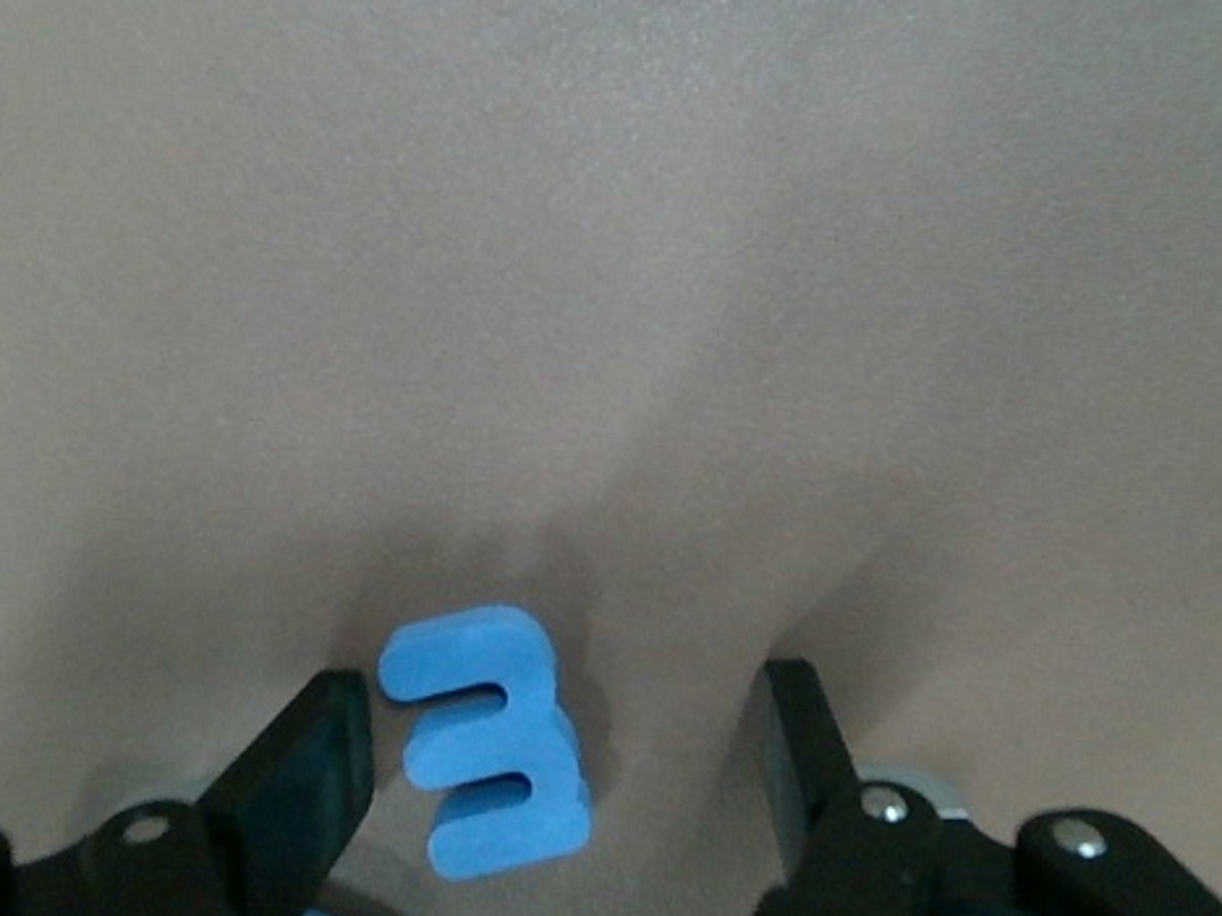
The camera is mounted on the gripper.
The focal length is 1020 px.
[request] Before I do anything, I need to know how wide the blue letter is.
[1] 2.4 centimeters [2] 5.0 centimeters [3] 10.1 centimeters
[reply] [1]
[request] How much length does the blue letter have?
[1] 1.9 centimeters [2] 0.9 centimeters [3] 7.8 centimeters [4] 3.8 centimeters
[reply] [4]
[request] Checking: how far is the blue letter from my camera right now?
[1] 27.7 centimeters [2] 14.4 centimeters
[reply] [2]
